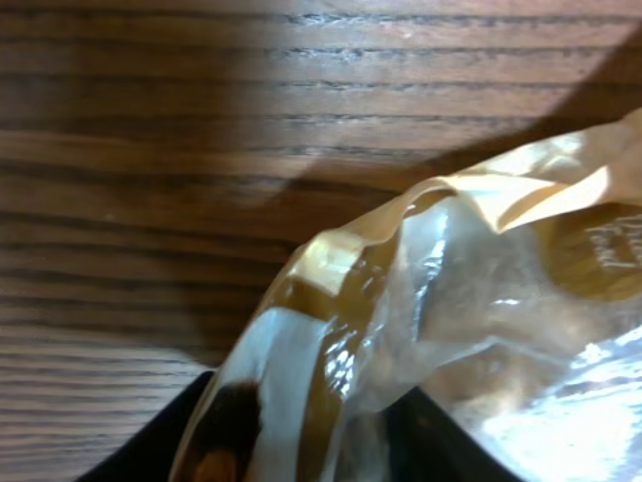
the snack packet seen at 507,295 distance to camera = 98 mm
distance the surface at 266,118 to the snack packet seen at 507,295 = 65 mm
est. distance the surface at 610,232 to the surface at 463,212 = 36 mm
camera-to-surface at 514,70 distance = 90 mm
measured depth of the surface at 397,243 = 88 mm
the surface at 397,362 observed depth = 88 mm
